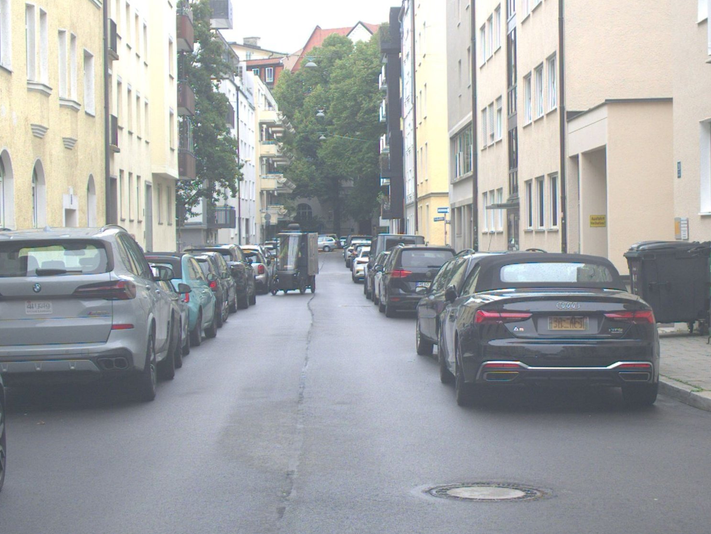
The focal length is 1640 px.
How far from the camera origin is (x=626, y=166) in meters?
31.0

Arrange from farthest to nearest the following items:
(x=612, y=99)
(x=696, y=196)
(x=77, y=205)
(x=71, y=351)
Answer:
(x=77, y=205)
(x=612, y=99)
(x=696, y=196)
(x=71, y=351)

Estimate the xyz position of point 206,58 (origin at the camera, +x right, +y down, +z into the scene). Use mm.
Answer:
(-6603, -9168, 72247)

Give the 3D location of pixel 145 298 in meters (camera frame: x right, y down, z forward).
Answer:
(-2.01, 0.30, 15.65)

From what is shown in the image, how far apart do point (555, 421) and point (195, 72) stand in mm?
59975

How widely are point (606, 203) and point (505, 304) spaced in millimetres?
20492

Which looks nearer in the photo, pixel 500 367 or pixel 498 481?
pixel 498 481

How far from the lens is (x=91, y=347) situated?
15.3 metres

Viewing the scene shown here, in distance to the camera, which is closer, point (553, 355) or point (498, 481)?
point (498, 481)

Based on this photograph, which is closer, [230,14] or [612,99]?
[612,99]

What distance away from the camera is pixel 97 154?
4180cm

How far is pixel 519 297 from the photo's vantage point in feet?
47.6

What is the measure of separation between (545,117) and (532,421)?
3074cm

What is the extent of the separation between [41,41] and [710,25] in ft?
52.1

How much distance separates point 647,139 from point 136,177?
2367cm

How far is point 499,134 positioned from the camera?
55.4 meters

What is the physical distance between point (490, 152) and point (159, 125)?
1191cm

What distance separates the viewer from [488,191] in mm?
59032

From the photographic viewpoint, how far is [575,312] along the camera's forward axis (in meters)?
14.2

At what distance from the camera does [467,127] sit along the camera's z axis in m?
68.5

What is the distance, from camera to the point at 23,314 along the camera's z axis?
50.4 ft

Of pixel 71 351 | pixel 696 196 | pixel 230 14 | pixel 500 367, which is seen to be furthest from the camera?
pixel 230 14

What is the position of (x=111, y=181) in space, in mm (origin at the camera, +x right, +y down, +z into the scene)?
(-6685, -2324, 44685)
